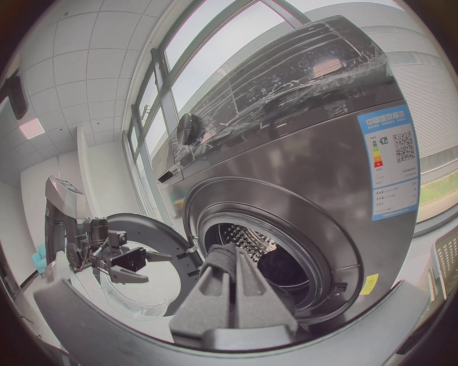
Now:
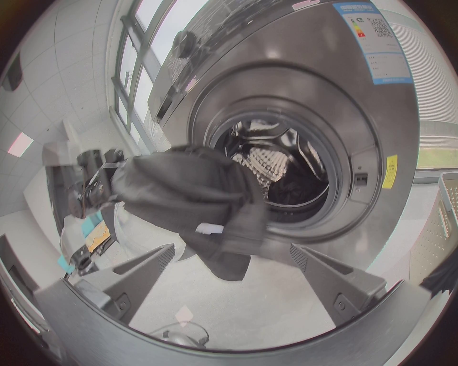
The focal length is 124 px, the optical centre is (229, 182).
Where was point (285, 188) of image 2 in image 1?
[275, 265]
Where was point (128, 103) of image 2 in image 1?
[140, 134]
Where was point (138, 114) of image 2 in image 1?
[147, 147]
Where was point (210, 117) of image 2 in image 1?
[206, 205]
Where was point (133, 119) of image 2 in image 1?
[141, 151]
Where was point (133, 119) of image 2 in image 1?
[142, 151]
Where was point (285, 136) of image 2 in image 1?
hidden
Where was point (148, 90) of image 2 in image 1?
[160, 131]
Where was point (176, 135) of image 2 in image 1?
[173, 203]
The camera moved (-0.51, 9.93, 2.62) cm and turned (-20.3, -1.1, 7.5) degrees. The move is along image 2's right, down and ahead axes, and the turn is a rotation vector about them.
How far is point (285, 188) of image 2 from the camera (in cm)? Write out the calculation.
Match in image 1: (275, 265)
Lens distortion: too large to triangulate
Estimated depth ≈ 41.3 cm
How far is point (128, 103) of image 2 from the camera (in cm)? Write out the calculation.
Match in image 1: (140, 134)
Lens distortion: too large to triangulate
Estimated depth ≈ 175.9 cm
